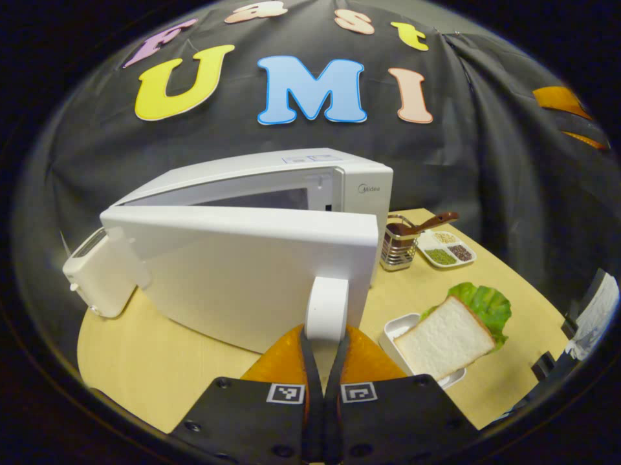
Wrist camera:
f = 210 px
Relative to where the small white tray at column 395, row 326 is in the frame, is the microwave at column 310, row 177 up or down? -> up
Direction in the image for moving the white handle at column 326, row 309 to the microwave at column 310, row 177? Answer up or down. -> up
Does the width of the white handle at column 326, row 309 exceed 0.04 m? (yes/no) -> no
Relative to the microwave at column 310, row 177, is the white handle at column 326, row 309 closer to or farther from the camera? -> closer
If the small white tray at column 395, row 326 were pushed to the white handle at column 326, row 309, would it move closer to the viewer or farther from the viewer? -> closer
